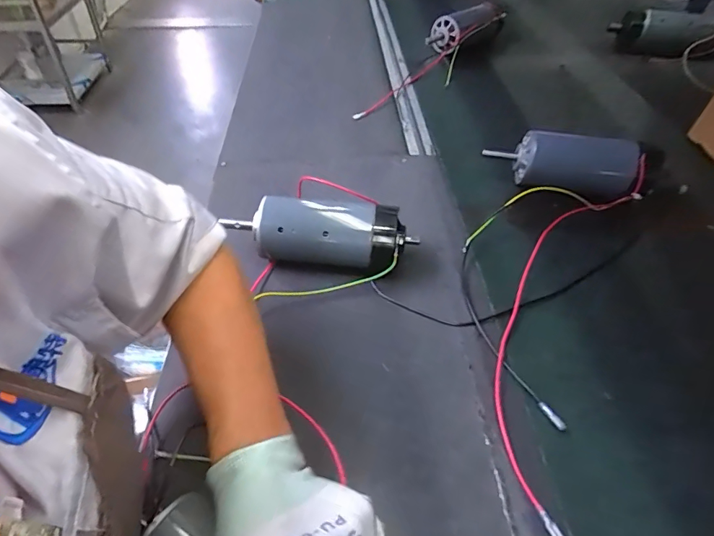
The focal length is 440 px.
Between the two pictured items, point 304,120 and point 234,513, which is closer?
point 234,513

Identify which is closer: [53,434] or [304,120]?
[53,434]

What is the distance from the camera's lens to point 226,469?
0.875 feet

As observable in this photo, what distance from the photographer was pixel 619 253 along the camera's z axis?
1.963ft

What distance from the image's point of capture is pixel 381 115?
824mm

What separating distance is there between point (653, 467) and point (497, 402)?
4.98 inches

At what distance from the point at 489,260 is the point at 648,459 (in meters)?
0.244

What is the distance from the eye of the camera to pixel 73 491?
17.5 centimetres

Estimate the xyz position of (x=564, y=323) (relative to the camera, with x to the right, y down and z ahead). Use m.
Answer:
(0.218, 0.059, 0.503)

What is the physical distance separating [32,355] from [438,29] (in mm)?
1052

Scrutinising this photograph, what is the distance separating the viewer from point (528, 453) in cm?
39.7

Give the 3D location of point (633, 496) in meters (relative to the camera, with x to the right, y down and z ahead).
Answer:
(0.216, 0.181, 0.381)

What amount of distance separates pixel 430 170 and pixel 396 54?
472 millimetres

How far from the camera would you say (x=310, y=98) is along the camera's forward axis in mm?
962

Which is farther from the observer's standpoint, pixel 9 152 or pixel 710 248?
pixel 710 248

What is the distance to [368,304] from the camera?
50.4 centimetres

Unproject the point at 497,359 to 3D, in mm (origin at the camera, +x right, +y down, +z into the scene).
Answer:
(136, 90, 457)

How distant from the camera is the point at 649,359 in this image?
0.487 m

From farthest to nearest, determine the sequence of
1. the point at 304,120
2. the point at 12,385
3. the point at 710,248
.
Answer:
the point at 304,120, the point at 710,248, the point at 12,385

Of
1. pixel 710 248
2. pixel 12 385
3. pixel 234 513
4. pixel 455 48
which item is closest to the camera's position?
pixel 12 385

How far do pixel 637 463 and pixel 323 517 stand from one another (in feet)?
0.985

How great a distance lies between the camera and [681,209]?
2.134ft

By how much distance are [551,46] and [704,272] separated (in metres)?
0.711
